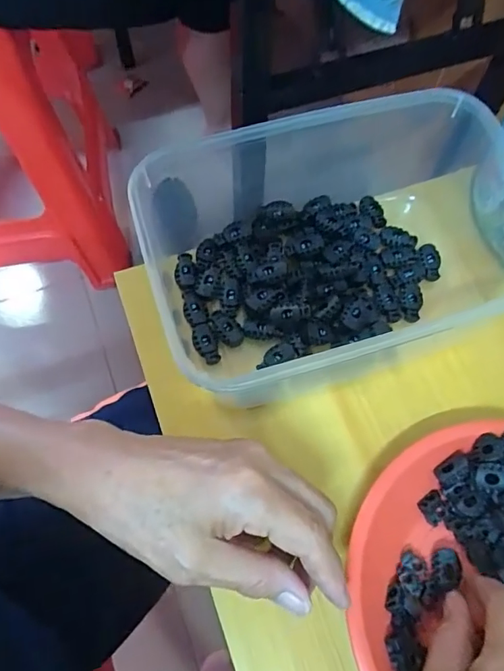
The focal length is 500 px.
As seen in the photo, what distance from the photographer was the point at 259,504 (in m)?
0.223

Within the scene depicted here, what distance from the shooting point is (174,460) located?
0.243 meters

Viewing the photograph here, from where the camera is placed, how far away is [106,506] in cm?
23.6

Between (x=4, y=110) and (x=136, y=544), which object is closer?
(x=136, y=544)

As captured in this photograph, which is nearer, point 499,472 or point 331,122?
point 499,472

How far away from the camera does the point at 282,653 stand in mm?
296

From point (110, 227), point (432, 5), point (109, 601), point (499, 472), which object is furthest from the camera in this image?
point (110, 227)

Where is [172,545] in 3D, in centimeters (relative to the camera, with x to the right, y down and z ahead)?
(-3.6, 9.6, 22.8)

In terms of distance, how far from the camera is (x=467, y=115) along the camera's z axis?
344mm

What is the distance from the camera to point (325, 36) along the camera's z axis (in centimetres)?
48.8

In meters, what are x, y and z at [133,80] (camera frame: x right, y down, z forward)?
(-0.272, -0.588, 1.181)

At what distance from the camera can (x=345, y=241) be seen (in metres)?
0.369

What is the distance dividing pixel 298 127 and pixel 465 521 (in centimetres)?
26.9

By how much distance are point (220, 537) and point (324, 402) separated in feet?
0.426

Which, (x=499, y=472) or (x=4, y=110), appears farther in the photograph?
(x=4, y=110)

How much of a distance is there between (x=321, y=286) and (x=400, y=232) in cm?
8.5

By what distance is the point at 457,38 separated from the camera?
56.3 cm

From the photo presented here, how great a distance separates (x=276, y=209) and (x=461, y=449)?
0.212 m

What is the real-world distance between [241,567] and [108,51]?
120.6cm

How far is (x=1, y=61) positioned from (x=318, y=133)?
1.598ft

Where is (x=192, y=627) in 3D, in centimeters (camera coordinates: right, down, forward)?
(-8.2, 40.9, 69.9)

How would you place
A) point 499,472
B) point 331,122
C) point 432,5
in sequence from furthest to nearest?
point 432,5 > point 331,122 > point 499,472

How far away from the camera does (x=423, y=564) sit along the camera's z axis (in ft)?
0.966
